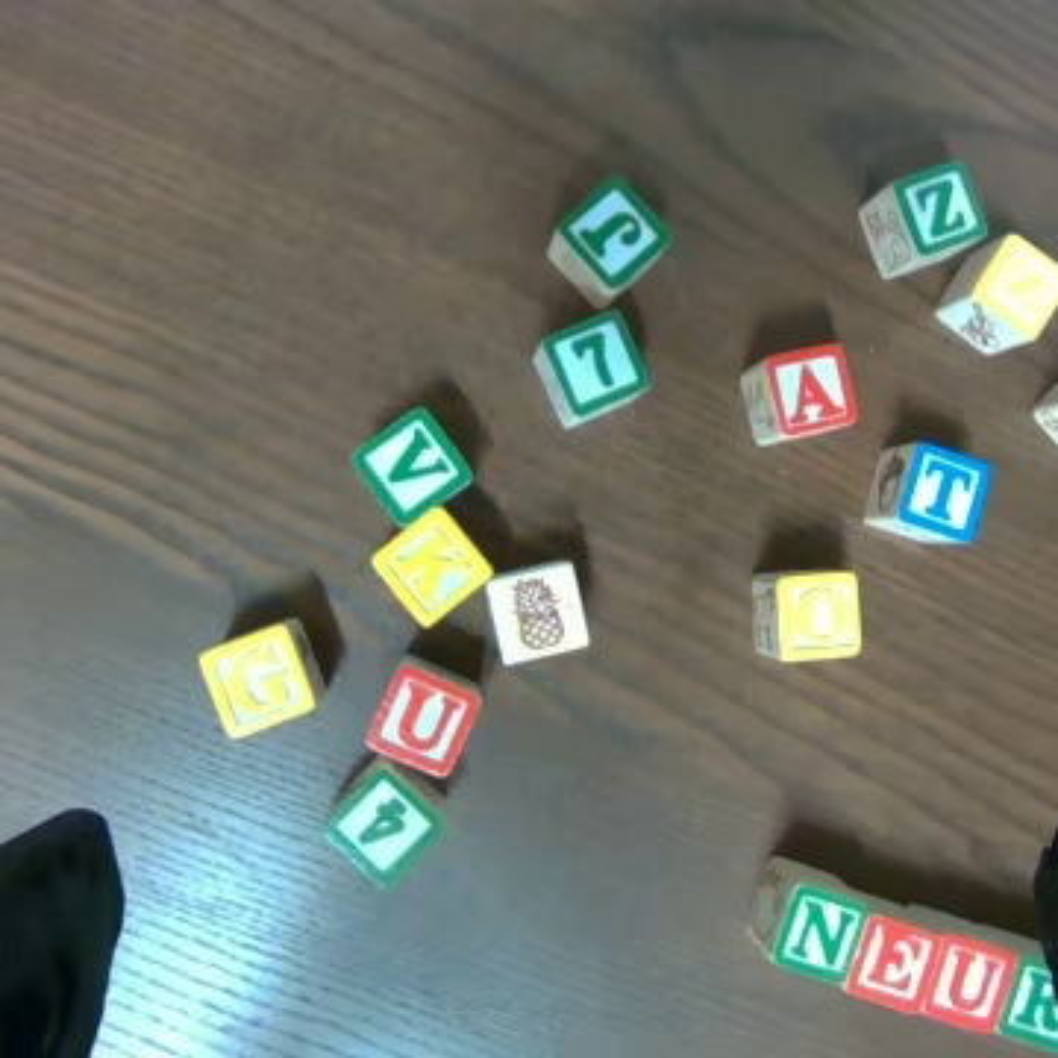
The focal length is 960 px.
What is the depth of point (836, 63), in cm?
37.5
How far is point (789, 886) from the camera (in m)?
0.344
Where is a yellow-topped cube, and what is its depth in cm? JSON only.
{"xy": [1012, 283], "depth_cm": 35.0}
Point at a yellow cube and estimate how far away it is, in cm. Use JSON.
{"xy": [430, 562], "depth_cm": 32.0}
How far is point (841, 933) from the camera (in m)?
0.337
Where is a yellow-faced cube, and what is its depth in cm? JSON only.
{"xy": [809, 630], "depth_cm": 33.8}
